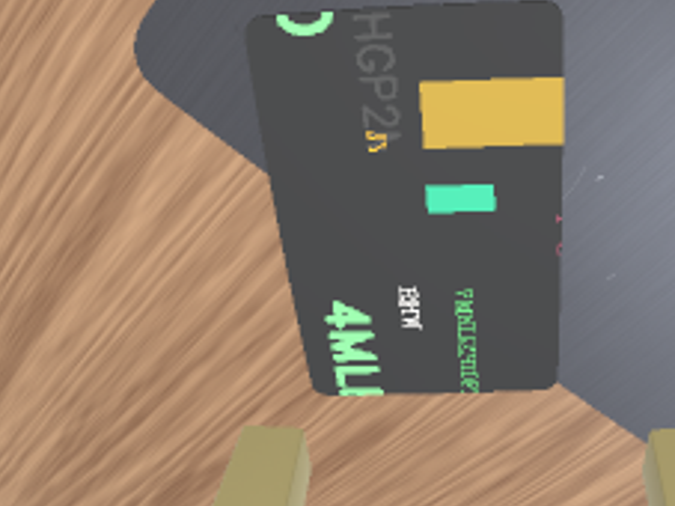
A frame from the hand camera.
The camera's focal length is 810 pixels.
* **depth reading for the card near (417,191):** 0.147 m
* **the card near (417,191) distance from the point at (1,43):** 0.085 m
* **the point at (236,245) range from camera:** 0.161 m
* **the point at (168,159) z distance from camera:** 0.152 m
